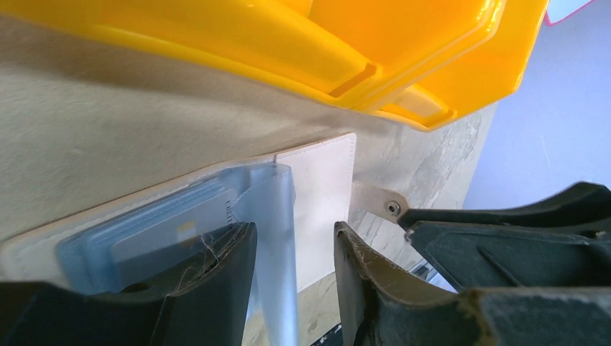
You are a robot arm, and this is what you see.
quick q: the spot at column 113, row 280 farther from cam than the spot at column 509, row 143? (yes/no)
=> no
does the spot at column 135, row 245 sit further than 6 centimetres away from the lens
(yes/no)
=> yes
What is the distance between the camera and the spot at column 133, row 43?
=> Maybe 6.9 centimetres.
depth of the spot at column 550, row 105
=> Roughly 51.1 centimetres.
Taking the spot at column 594, row 125 as the reference, how far behind it is the spot at column 495, row 205 in depth?
=> Roughly 9.4 centimetres.
